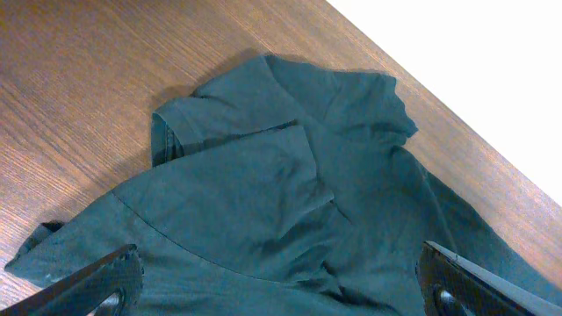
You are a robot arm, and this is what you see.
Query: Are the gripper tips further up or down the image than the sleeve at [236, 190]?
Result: down
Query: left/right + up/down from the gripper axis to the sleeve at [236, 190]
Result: left: 5.2 centimeters and down: 10.7 centimeters
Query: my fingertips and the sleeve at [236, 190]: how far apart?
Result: approximately 24.3 centimeters
